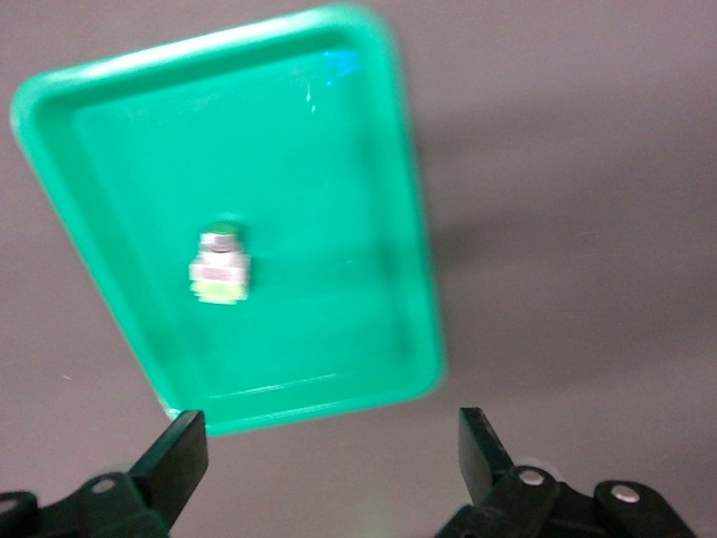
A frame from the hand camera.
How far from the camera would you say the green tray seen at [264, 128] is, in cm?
32.8
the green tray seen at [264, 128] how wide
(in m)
0.269
